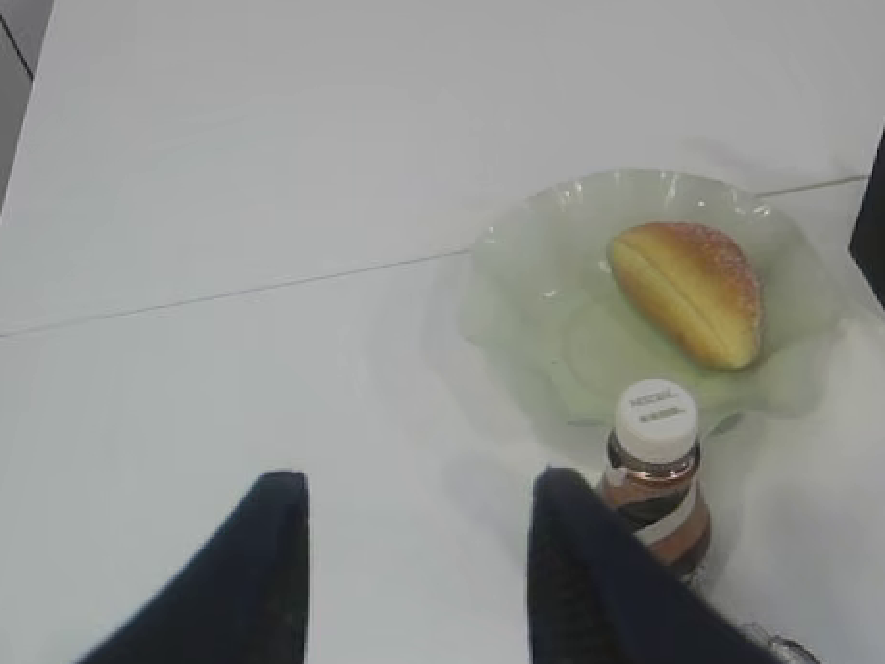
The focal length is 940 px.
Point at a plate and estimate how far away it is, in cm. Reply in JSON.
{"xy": [549, 318], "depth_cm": 61.7}
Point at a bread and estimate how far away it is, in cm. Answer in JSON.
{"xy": [687, 276], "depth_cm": 55.8}
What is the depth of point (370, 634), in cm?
49.8
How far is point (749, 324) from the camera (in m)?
0.54
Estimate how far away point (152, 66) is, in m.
0.91
